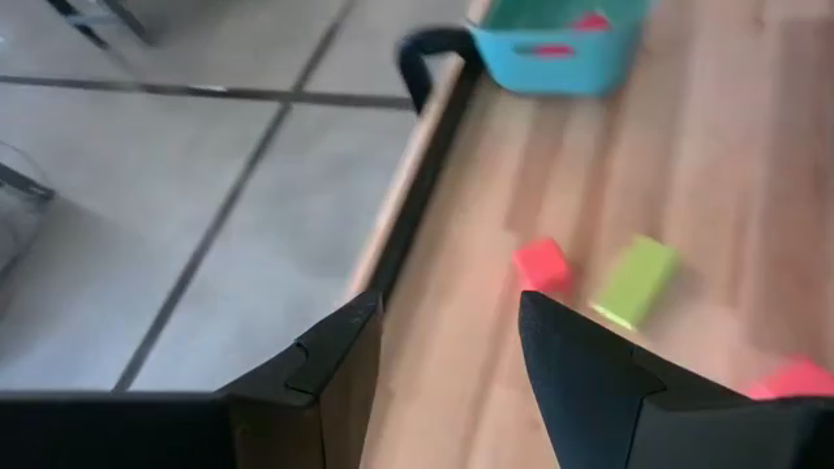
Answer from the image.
Operator: Move the green block at [644, 267], not the camera: which way, horizontally, gets it centred in the image?
a. left
b. right
Robot: a
Operator: Is the gripper opening of 19 millimetres too narrow to fit around the red block at [540, 259]?
a. Yes
b. No
Robot: a
Operator: Relative to the green block at [644, 267], where is the red block at [540, 259] along the camera's left/right, up/down and forward/back axes?
a. left: 66 millimetres, up: 5 millimetres and forward: 11 millimetres
b. right: 66 millimetres, up: 5 millimetres and forward: 11 millimetres
Robot: a
